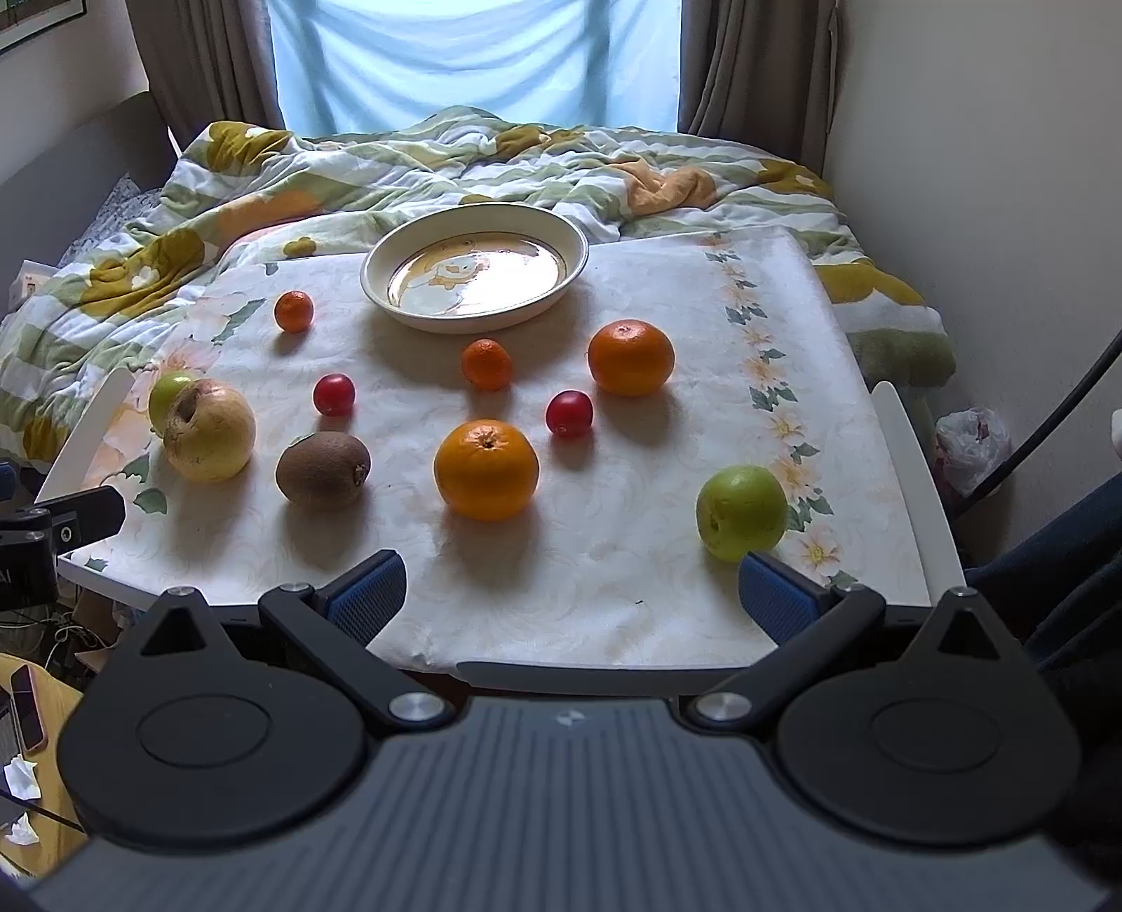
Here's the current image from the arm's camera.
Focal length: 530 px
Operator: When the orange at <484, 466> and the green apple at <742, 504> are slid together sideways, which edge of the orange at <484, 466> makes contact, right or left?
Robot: right
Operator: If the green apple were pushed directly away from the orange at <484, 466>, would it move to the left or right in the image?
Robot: right
